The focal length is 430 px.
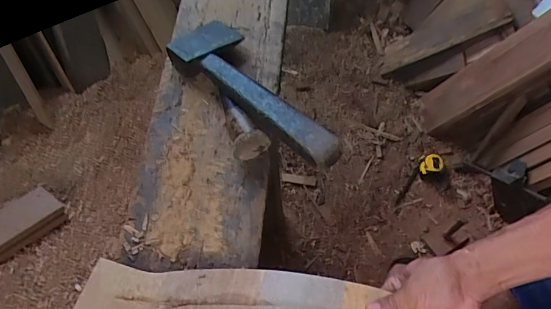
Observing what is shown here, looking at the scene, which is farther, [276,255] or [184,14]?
[276,255]

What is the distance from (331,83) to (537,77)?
1.647 feet

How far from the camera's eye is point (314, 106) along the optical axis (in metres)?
1.241

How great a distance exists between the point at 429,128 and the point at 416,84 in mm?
134

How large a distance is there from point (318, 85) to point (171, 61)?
627 mm

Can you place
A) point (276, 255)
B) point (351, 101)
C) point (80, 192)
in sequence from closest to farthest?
point (80, 192)
point (276, 255)
point (351, 101)

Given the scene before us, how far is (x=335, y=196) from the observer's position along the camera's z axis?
118.3 cm

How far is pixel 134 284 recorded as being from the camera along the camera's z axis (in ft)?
1.683

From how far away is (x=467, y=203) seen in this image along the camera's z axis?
46.48 inches

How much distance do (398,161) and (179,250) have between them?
81.7cm

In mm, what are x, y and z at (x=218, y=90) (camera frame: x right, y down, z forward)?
(-83, -93, 630)

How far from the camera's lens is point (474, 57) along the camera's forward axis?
1097mm

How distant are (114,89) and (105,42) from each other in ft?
0.616

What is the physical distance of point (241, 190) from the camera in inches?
23.01

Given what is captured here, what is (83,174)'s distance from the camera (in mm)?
841

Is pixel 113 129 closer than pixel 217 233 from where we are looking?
No

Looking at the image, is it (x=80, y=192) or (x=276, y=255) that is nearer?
(x=80, y=192)

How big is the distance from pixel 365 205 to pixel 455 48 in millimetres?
489

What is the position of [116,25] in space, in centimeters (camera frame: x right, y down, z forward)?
(-40.9, -33.1, 110.5)

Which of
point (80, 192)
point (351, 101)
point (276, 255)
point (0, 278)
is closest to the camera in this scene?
point (0, 278)

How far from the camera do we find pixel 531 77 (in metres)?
0.970

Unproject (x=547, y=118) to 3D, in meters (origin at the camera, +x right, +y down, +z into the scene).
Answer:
(0.649, -0.085, 1.029)

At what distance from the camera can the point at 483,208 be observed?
3.865ft
